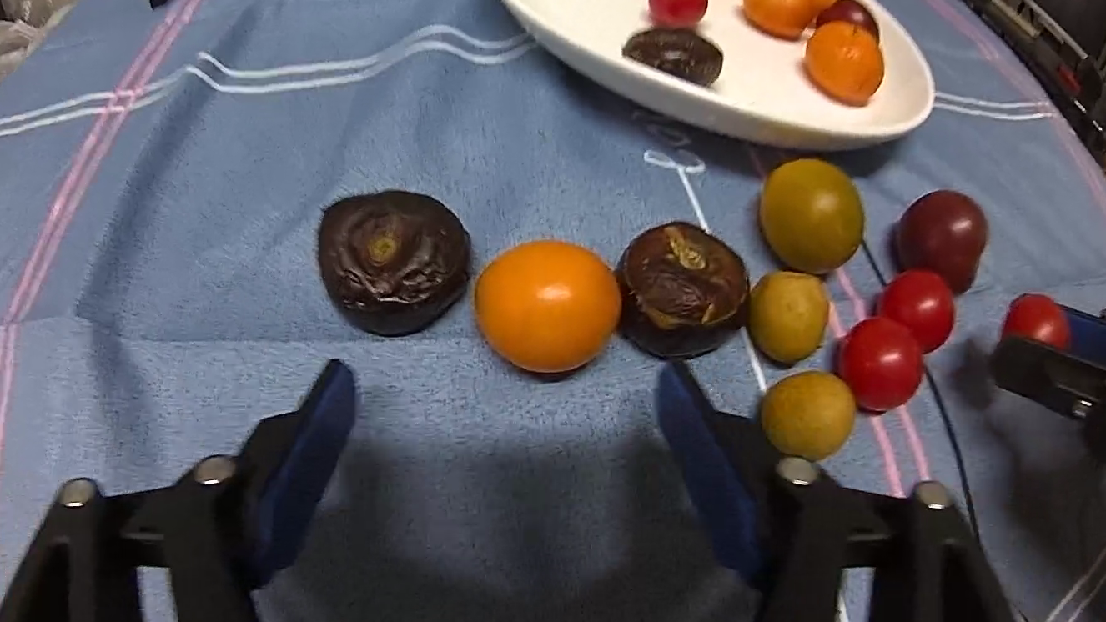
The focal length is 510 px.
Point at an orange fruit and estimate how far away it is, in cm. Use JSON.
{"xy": [548, 305], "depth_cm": 12.2}
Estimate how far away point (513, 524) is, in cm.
11.3
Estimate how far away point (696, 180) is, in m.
0.184
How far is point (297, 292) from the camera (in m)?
0.153
